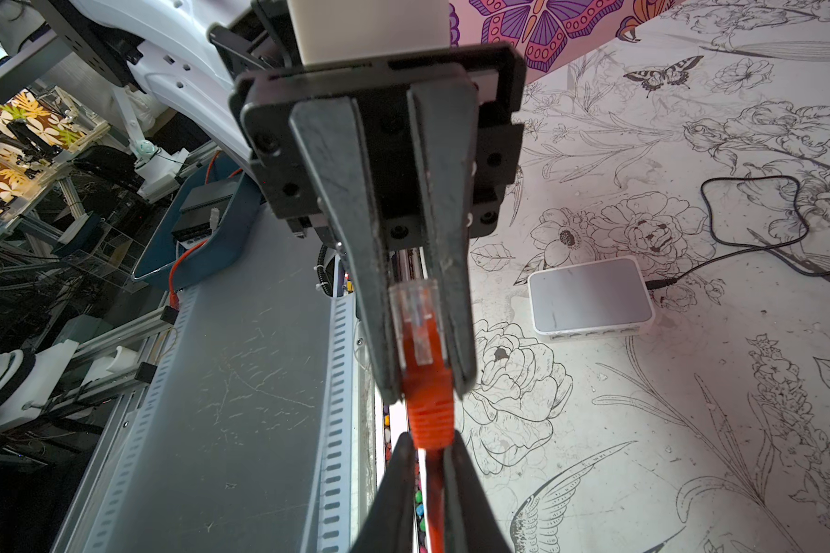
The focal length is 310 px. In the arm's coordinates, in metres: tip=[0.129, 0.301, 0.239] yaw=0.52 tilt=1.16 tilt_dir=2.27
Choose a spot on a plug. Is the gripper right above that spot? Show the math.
Plug: at (418, 327)
Where the gripper would land: (528, 499)
Error right in the picture ≈ 0.014 m (measured parallel to the ground, though from here the point appears left of the landing spot)
Error up in the picture ≈ 0.017 m
Picture right, in the arm's axes = (cos(yaw), sin(yaw)) = (cos(0.52), sin(0.52)) = (0.868, 0.497)
Picture up, in the arm's axes = (-sin(yaw), cos(yaw)) = (-0.497, 0.868)
Move = error right × picture right + error up × picture up = 0.014 × (0.868, 0.497) + 0.017 × (-0.497, 0.868) = (0.004, 0.022) m
Target = tip + move = (0.129, 0.301) + (0.004, 0.022) = (0.133, 0.323) m
Length of the move = √(0.004² + 0.022²) = 0.022 m
Lined up (within 0.02 m)? 0.022 ≥ 0.02, so no
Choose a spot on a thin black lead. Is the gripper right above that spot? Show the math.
Thin black lead: at (764, 247)
Where the gripper would land: (528, 499)
Error right in the picture ≈ 0.245 m
Error up in the picture ≈ 0.167 m
Picture right, in the arm's axes = (cos(yaw), sin(yaw)) = (cos(0.52), sin(0.52)) = (0.868, 0.497)
Picture up, in the arm's axes = (-sin(yaw), cos(yaw)) = (-0.497, 0.868)
Move = error right × picture right + error up × picture up = 0.245 × (0.868, 0.497) + 0.167 × (-0.497, 0.868) = (0.130, 0.267) m
Target = tip + move = (0.129, 0.301) + (0.130, 0.267) = (0.259, 0.568) m
Length of the move = √(0.130² + 0.267²) = 0.297 m
Lined up (within 0.02 m)? 0.297 ≥ 0.02, so no
